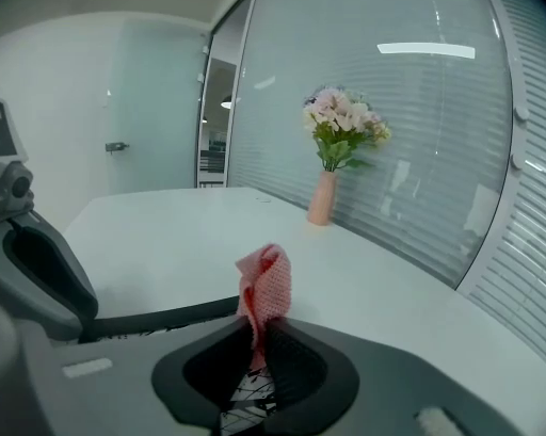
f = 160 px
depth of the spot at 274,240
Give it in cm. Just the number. 27.7
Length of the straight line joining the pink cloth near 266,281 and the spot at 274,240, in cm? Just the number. 17.6
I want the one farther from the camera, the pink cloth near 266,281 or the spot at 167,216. spot at 167,216
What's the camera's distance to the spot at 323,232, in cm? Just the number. 35.0
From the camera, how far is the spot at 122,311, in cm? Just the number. 9.4
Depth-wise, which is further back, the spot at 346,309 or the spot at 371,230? spot at 371,230
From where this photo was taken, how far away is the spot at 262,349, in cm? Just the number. 9.1
